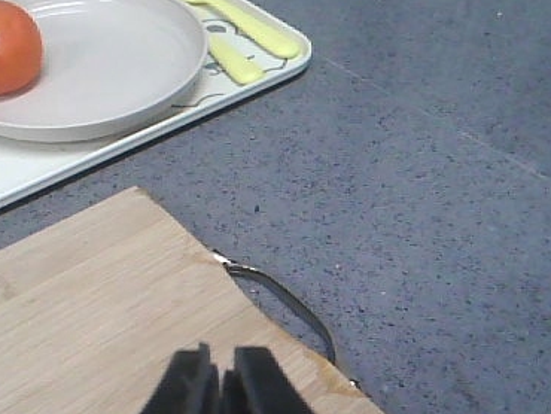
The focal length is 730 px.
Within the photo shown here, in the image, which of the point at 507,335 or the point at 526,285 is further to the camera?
the point at 526,285

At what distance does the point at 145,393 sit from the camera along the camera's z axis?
1.058ft

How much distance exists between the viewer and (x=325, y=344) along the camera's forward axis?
0.366m

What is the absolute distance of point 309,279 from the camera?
400 millimetres

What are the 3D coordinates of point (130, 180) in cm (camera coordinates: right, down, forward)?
(-9.1, -1.6, 45.3)

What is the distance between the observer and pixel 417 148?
48.9 cm

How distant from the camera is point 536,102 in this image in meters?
0.533

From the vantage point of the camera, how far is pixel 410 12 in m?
0.625

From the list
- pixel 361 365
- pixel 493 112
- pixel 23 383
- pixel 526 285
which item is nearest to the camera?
pixel 23 383

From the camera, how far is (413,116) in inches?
20.25

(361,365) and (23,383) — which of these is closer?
(23,383)

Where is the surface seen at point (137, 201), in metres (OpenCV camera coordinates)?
(-0.079, -0.003, 0.414)

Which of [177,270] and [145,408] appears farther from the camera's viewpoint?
[177,270]

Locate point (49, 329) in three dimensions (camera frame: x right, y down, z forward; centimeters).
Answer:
(-10.9, 5.9, 34.5)

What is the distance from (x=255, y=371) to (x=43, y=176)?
34.9 cm

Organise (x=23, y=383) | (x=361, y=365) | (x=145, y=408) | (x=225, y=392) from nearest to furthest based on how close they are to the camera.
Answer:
(x=145, y=408), (x=225, y=392), (x=23, y=383), (x=361, y=365)

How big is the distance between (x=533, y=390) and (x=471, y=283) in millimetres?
68

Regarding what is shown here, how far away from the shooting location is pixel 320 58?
566mm

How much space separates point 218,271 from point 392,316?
0.306 feet

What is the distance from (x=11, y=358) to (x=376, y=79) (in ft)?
1.098

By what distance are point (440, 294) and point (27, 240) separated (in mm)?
224

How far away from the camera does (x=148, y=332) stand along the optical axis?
0.347 metres

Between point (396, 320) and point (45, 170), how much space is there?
232 millimetres
